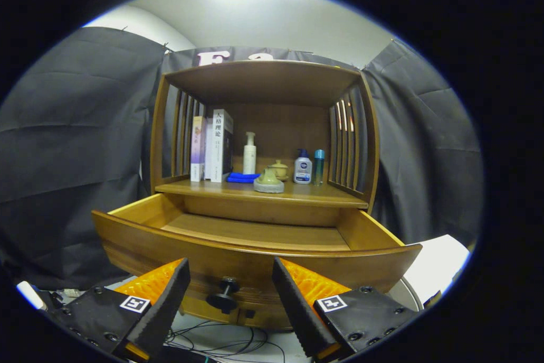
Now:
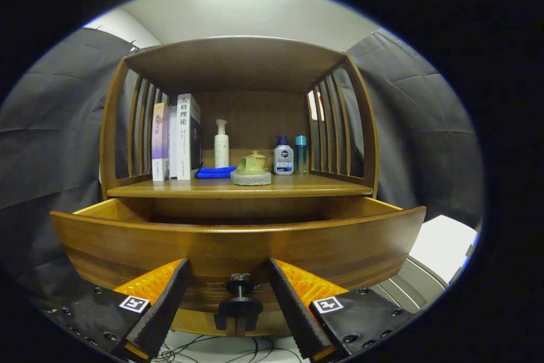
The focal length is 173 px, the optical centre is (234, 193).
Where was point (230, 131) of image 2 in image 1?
[259, 141]
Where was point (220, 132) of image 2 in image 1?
[249, 143]
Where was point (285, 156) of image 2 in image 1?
[304, 167]
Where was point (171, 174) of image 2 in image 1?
[206, 176]
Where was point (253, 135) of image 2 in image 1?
[278, 145]
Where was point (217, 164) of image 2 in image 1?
[245, 171]
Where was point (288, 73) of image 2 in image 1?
[311, 91]
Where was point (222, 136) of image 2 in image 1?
[251, 147]
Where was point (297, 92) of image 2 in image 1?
[321, 106]
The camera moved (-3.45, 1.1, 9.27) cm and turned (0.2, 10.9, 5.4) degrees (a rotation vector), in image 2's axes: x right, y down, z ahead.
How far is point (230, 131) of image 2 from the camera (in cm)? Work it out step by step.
In image 1: (259, 141)
Lens distortion: too large to triangulate
Estimated depth ≈ 57.8 cm
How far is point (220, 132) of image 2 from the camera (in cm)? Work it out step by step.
In image 1: (249, 143)
Lens distortion: too large to triangulate
Estimated depth ≈ 49.8 cm
